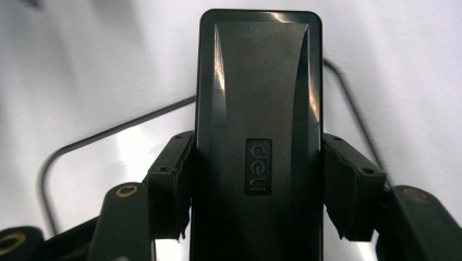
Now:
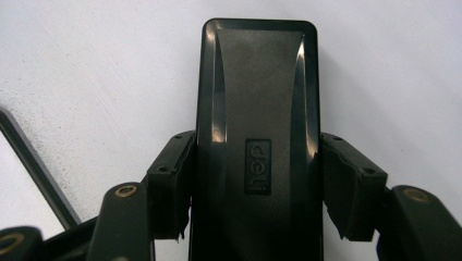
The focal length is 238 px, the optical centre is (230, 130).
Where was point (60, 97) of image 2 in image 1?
[386, 75]
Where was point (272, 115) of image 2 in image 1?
moved
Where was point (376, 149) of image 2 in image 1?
out of view
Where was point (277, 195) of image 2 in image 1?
moved
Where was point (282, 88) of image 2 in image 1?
moved
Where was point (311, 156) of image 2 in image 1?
moved
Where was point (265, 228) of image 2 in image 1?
moved
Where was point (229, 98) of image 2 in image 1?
moved
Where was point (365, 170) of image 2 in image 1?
on the gripper
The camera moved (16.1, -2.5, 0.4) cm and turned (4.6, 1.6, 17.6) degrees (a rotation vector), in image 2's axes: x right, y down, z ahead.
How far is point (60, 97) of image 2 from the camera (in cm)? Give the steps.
In image 1: (386, 75)
Lens distortion: small
With the camera's turn undone = (386, 75) rotated by (-4.6, -1.6, -17.6) degrees = (353, 54)
Shift in x = 353 - 60 = 293 px
Pixels from centre = 353 - 230 = 123 px
Depth = (focal length * move right - pixels from centre * move ahead) / shift = (238 * 16.1 - 123 * 0.4) / 293 = (3831.8 - 49.2) / 293 = 3782.6 / 293 = 12.9 cm
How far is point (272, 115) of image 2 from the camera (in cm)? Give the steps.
In image 1: it moved, so can't triangulate
Estimated depth: about 8.0 cm
